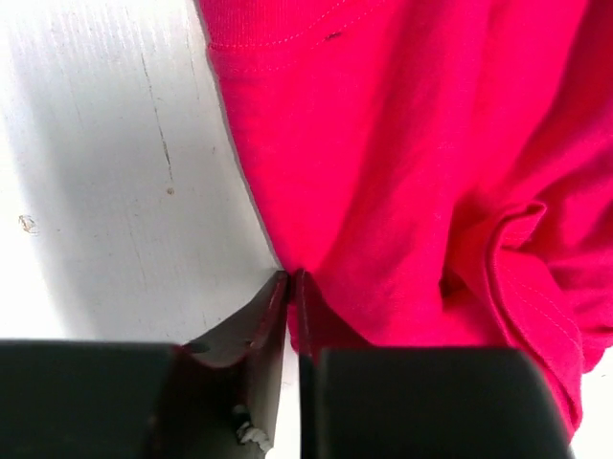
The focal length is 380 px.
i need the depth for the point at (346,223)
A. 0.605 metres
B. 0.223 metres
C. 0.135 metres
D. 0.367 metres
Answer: C
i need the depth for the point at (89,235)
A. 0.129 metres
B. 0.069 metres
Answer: A
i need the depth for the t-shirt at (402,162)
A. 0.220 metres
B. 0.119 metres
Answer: B
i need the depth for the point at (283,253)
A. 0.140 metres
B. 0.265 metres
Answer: A
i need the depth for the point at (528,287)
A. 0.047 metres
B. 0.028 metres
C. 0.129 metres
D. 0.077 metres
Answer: C
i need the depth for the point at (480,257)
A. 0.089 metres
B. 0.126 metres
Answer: B
